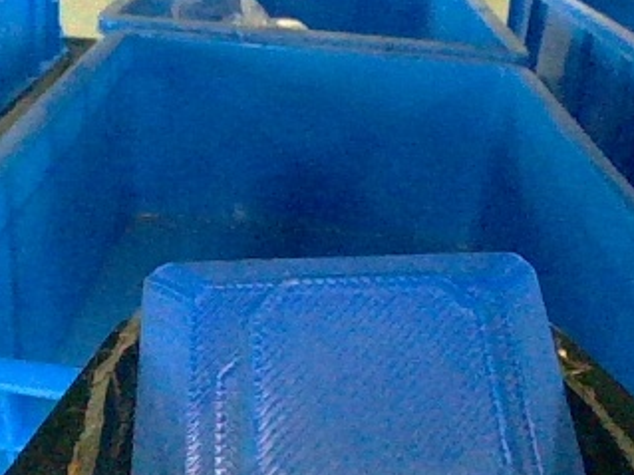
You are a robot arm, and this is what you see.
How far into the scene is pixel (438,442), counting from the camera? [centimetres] 7.4 centimeters.
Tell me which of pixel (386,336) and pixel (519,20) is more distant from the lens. Pixel (519,20).
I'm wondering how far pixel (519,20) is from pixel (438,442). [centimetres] 101.3 centimeters.
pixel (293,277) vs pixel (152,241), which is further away Pixel (152,241).
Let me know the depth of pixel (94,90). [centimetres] 51.8 centimeters.
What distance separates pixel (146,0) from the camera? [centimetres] 73.1 centimeters.
